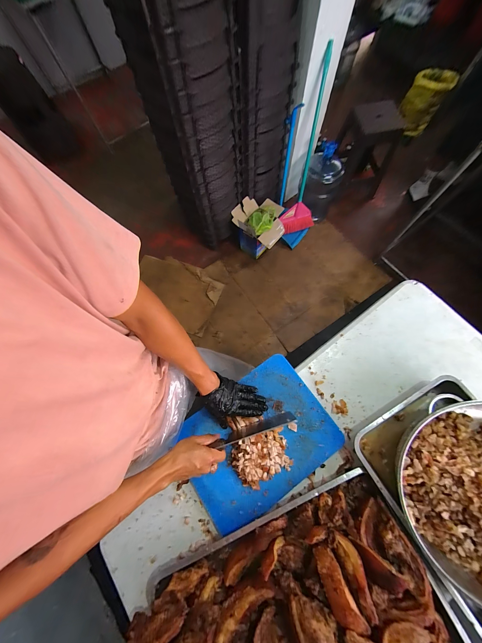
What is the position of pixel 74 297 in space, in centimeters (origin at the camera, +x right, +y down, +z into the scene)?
(-17.3, -2.5, 22.5)

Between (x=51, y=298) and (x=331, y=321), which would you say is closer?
(x=51, y=298)

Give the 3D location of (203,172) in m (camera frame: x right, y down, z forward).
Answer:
(-0.186, -0.736, 1.073)

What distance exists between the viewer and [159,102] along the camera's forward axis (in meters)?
0.809

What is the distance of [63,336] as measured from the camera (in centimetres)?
21.5

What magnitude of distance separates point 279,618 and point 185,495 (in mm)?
306

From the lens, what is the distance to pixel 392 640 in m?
0.424

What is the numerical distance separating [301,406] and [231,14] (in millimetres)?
1232

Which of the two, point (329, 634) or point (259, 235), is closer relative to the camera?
point (329, 634)

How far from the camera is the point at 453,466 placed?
0.488m

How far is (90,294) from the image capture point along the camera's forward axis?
248 millimetres

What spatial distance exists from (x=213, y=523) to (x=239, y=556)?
0.282 feet

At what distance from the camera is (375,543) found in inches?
19.42

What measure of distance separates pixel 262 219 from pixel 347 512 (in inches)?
55.07

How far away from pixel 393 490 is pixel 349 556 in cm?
17.9

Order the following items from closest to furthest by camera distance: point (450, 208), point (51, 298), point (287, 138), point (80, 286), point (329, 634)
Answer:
point (51, 298)
point (80, 286)
point (329, 634)
point (287, 138)
point (450, 208)

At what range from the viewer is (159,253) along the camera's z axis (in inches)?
68.60

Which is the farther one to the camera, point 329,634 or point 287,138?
point 287,138

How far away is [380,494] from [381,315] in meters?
0.476

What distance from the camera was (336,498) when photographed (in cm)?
52.9

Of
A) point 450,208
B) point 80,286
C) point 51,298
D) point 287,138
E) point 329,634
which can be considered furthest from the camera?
point 450,208

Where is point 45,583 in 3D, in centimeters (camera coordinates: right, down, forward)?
(-25.1, 33.7, 27.9)

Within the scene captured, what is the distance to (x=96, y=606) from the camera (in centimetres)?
95.7
